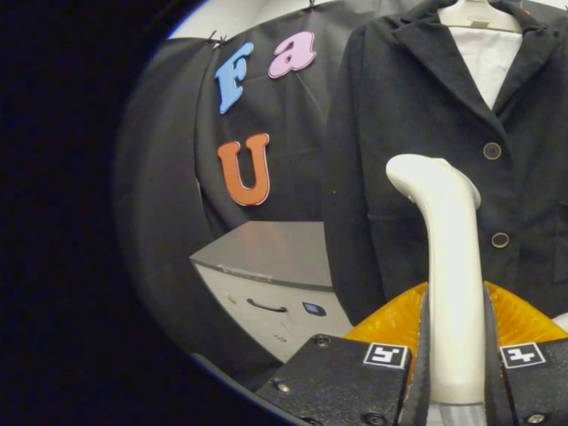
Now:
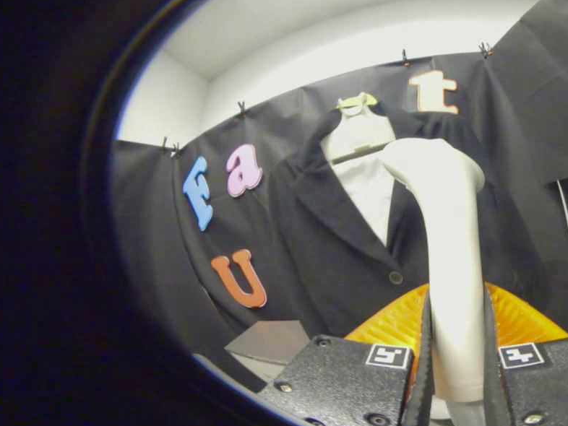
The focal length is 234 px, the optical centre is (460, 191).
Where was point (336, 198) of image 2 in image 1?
[446, 51]
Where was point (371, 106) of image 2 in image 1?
[491, 2]
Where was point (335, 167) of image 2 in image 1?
[450, 27]
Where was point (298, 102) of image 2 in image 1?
[376, 3]
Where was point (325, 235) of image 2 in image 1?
[418, 84]
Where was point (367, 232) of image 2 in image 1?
[473, 92]
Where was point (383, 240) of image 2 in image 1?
[489, 104]
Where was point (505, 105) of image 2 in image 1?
out of view
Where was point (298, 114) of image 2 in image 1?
[372, 12]
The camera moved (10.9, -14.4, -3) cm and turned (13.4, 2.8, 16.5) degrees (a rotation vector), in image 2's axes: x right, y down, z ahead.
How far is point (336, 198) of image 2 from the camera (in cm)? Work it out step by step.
In image 1: (446, 51)
Lens distortion: too large to triangulate
Depth ≈ 32.1 cm
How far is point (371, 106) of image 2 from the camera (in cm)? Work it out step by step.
In image 1: (491, 2)
Lens distortion: too large to triangulate
Depth ≈ 39.1 cm
